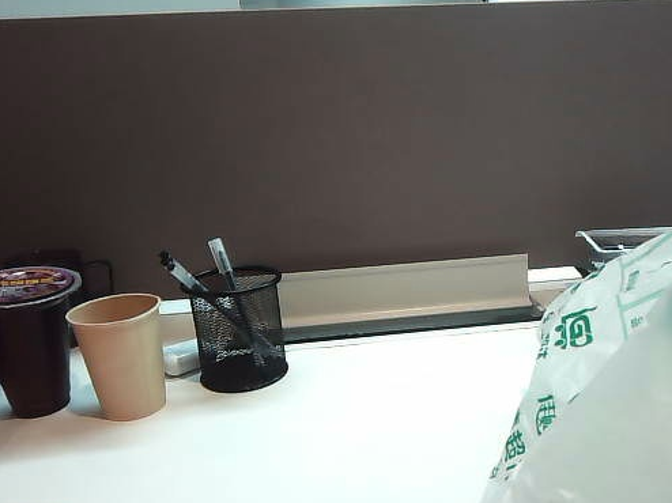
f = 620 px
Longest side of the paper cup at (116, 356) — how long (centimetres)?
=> Measured along its longest side, the paper cup at (116, 356) is about 11.0 centimetres.
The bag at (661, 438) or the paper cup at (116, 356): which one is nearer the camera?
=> In the comparison between the bag at (661, 438) and the paper cup at (116, 356), the closer to the camera is the bag.
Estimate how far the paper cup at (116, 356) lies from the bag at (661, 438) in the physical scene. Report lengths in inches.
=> The segment joining the bag at (661, 438) and the paper cup at (116, 356) has a length of 16.7 inches.
